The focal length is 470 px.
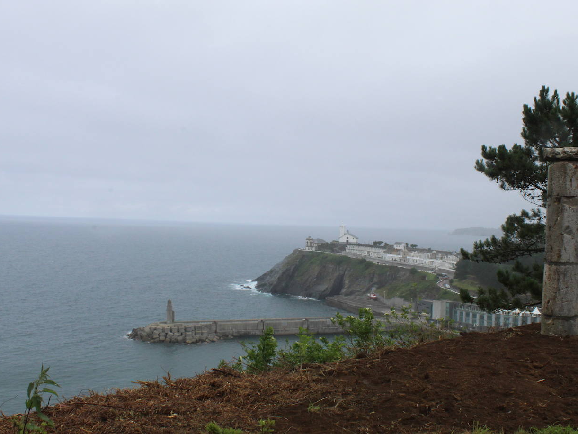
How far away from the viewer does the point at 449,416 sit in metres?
4.09

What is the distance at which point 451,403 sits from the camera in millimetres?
4352

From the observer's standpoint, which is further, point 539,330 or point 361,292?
point 361,292

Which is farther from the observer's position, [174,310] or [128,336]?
[174,310]

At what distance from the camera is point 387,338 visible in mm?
7507

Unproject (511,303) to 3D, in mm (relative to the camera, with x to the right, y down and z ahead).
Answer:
(6742, 2621, 14006)

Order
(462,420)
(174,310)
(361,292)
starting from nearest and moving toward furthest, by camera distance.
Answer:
(462,420) → (174,310) → (361,292)

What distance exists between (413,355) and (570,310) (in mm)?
2610

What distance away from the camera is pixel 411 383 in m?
4.89

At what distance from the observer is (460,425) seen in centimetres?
393

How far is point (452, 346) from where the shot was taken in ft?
20.7

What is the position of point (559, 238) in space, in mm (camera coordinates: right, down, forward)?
(3971, 318, 6778)

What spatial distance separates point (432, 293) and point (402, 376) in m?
55.3

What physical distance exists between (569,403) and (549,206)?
11.5ft

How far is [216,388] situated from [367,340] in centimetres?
281

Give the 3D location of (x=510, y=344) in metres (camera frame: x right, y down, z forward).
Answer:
(3.07, 1.77, 6.40)

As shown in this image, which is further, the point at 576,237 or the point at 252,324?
the point at 252,324

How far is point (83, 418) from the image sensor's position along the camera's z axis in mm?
4197

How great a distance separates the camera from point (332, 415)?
4212 mm

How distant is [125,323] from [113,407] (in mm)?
43100

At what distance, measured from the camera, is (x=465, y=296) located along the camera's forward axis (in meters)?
13.8

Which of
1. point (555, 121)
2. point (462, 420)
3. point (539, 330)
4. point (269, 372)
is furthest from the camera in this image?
point (555, 121)

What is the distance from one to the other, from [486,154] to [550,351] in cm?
957
